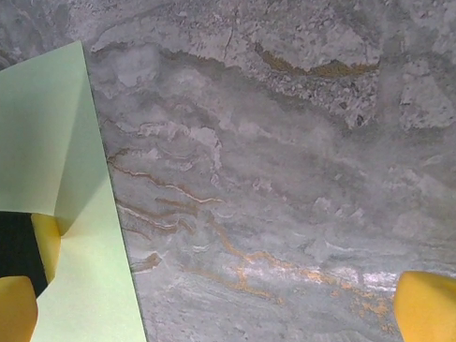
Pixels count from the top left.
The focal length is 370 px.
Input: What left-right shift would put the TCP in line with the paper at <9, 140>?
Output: 4.7 in to the left
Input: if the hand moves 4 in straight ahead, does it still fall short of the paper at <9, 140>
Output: Yes
